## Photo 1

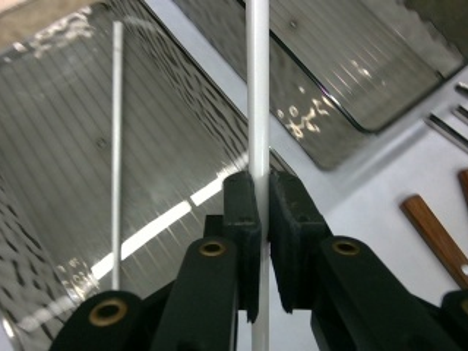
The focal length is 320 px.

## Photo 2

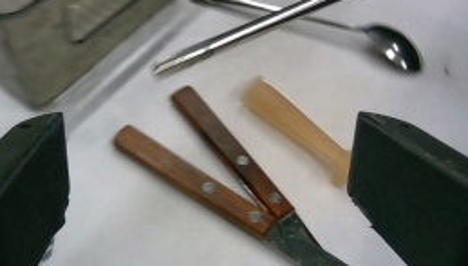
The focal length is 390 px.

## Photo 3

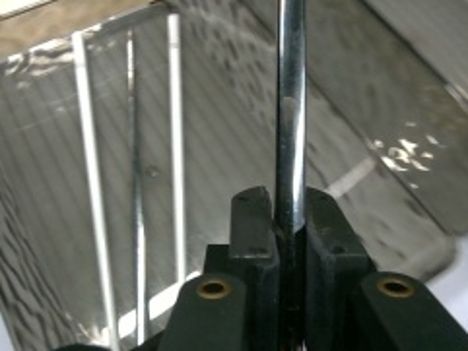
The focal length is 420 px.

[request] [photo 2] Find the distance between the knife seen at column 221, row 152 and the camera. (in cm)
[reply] 22.6 cm
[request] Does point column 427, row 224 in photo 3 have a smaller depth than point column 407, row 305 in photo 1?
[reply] no
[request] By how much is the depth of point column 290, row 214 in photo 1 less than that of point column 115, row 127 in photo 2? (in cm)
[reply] 15.7 cm
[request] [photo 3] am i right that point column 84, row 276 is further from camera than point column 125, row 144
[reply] no
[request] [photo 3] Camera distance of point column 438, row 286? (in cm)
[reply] 22.5 cm
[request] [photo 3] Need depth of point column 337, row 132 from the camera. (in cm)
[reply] 23.7 cm
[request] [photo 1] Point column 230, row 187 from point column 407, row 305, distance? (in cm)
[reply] 5.0 cm
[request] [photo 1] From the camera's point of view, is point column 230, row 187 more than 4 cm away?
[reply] yes
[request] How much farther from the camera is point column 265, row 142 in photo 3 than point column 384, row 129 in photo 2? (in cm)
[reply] 17.0 cm
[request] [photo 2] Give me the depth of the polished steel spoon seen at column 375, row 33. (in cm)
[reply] 30.2 cm
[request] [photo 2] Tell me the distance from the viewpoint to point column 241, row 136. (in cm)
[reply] 24.5 cm
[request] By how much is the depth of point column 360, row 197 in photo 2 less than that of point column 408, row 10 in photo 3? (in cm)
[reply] 21.9 cm
